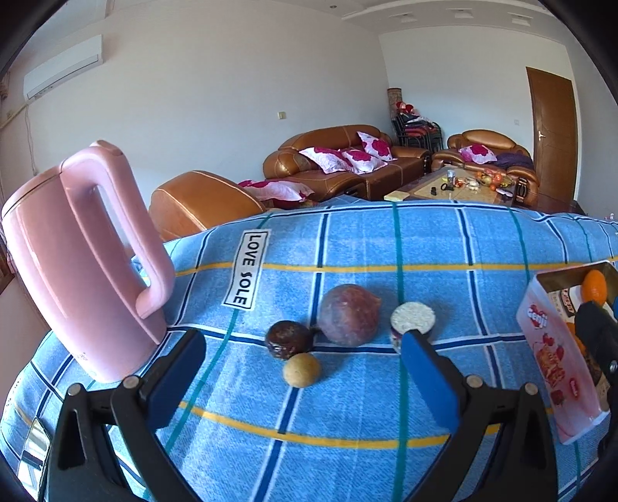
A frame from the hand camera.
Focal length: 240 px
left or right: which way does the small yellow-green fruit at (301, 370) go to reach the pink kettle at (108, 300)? Left
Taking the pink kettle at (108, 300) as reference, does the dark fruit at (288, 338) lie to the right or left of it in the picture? Right
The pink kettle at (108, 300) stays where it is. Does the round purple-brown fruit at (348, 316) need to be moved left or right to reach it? Left
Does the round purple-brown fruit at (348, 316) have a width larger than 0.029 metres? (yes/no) Yes
